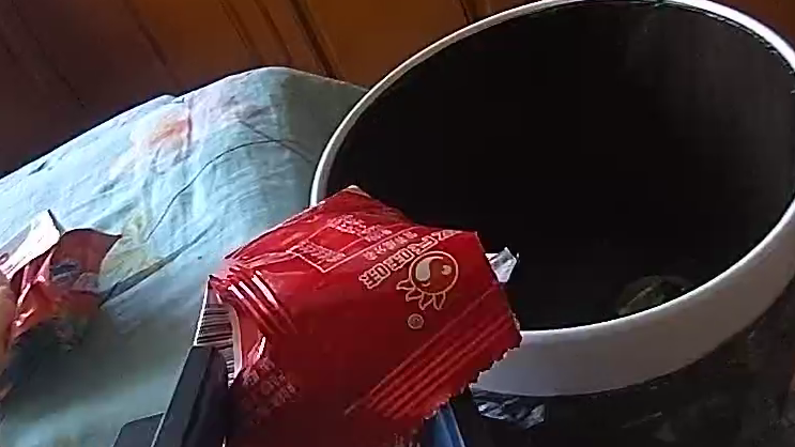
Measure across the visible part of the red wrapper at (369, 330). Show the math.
Physical size ≈ 5.0 cm
Edges: (233, 408), (492, 261)
Size in pixels = √((492 - 233)² + (408 - 261)²) = 298 px
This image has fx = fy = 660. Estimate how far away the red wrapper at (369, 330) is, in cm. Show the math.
Distance from the camera = focal length × physical size / size in pixels = 660 × 5.0 / 298 = 11.1 cm
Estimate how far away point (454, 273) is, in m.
0.110
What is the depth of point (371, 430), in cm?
10.4
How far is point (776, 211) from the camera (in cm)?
23.0
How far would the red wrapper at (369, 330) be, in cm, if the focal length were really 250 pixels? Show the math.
Distance from the camera = focal length × physical size / size in pixels = 250 × 5.0 / 298 = 4.2 cm
